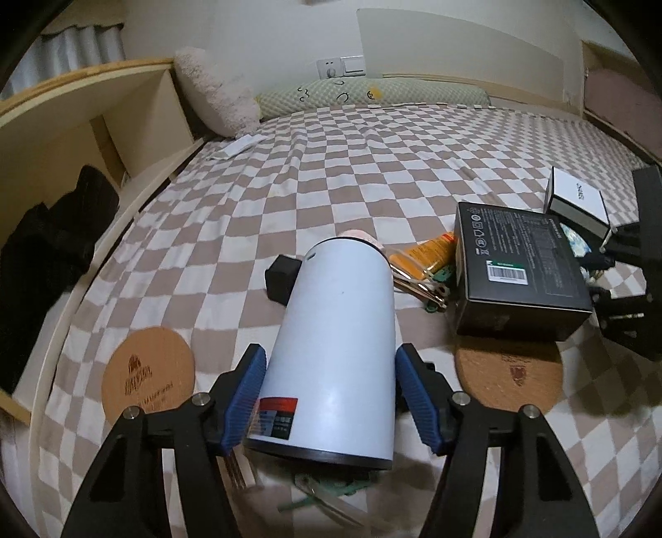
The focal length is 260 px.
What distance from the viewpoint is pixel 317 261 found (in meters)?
0.141

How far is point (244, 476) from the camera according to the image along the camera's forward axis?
0.308 ft

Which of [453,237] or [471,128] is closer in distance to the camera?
[453,237]

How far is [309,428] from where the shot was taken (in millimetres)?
75

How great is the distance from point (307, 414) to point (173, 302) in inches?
7.11

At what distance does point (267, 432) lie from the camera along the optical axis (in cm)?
7.7

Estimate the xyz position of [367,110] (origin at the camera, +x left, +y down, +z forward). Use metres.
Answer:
(-0.115, -0.516, 0.623)

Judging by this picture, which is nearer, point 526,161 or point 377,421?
point 377,421

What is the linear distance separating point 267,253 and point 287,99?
27.24 inches

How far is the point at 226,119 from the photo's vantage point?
51.6 centimetres

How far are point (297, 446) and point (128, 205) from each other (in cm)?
46.0

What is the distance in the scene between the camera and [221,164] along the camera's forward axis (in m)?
0.425

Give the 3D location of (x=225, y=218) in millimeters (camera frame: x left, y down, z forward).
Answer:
(120, -77, 274)

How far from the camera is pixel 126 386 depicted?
13.4 cm

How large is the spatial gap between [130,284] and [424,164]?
430mm

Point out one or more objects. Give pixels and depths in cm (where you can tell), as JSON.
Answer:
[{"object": "checkered bedspread", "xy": [331, 174], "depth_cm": 33.7}, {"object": "cork coaster", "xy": [147, 378], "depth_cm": 14.0}, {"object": "white box", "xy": [577, 202]}, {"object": "small black block", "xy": [281, 277], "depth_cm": 18.6}, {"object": "white cylindrical flask", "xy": [337, 351], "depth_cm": 9.8}, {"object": "orange packet", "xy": [428, 254], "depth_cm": 21.0}]

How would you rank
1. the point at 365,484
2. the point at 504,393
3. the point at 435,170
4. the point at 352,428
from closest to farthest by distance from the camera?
the point at 352,428 < the point at 365,484 < the point at 504,393 < the point at 435,170

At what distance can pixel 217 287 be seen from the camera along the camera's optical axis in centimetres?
20.9
